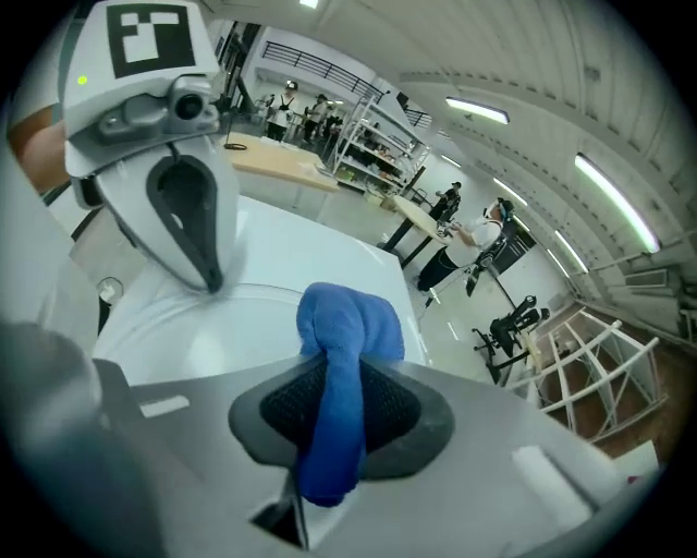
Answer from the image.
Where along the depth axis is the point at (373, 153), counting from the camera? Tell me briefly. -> Estimated at 2.93 metres.
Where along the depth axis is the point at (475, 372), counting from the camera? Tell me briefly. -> Estimated at 1.70 metres.
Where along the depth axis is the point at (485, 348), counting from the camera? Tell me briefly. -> Estimated at 2.14 metres.
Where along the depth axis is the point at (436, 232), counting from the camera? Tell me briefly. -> Estimated at 1.80 metres.
